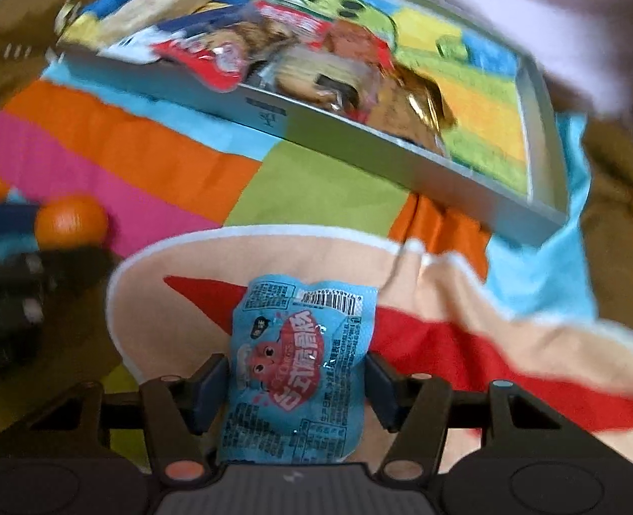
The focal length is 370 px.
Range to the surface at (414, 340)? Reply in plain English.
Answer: The photo places the surface at (414, 340) at a depth of 18.2 cm.
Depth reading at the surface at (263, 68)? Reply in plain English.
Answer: From where the picture was taken, the surface at (263, 68) is about 19.3 cm away.
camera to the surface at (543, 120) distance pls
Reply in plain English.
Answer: From where the picture was taken, the surface at (543, 120) is about 25.2 cm away.
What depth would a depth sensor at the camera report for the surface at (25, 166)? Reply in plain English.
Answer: The depth of the surface at (25, 166) is 16.8 cm.
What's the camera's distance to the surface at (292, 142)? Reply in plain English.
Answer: The z-distance from the camera to the surface at (292, 142) is 20.6 cm.
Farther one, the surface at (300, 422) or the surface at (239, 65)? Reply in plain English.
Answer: Of the surface at (300, 422) and the surface at (239, 65), the one farther from the camera is the surface at (239, 65).
